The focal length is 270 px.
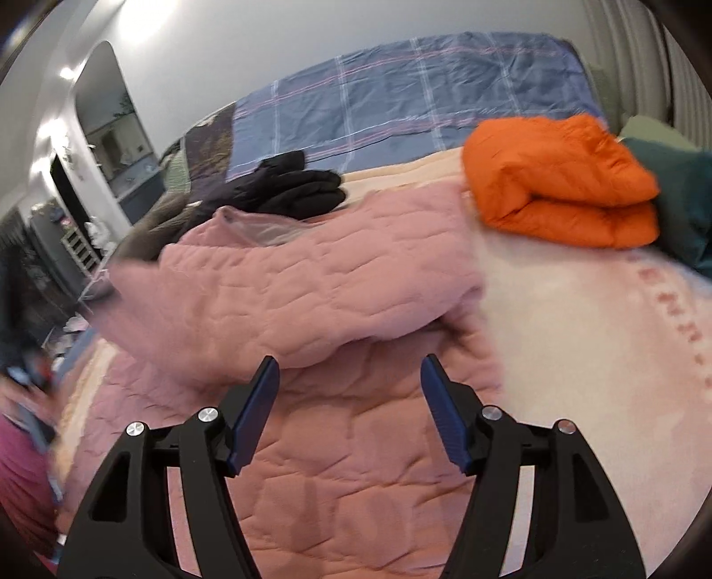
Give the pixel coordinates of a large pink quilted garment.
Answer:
(312,285)

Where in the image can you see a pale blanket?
[601,334]

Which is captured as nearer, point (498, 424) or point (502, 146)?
point (498, 424)

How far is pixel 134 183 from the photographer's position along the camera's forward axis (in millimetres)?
2479

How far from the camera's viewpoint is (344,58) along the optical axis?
80.0 cm

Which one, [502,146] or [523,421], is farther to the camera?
[502,146]

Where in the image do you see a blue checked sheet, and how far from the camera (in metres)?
(423, 89), 0.747 metres

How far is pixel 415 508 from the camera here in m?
0.097

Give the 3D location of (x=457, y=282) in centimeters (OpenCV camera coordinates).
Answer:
(6.5, -0.5, 16.0)

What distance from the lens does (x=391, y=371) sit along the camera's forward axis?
0.168 metres

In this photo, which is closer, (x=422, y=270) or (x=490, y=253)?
(x=422, y=270)

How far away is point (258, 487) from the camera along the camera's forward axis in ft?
0.437

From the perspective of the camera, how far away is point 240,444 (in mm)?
69

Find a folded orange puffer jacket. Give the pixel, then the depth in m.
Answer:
(561, 187), 0.179 m

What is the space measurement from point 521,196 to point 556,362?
0.147 metres

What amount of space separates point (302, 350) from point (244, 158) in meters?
1.119

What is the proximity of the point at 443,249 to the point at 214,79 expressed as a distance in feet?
5.119

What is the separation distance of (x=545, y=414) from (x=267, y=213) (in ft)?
1.278

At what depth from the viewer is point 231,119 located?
1.020 m

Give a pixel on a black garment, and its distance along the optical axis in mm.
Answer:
(294,187), 391 mm

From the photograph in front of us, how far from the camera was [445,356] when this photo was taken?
156 mm

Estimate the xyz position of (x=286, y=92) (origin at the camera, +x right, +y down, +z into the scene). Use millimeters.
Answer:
(-275, -825, 909)
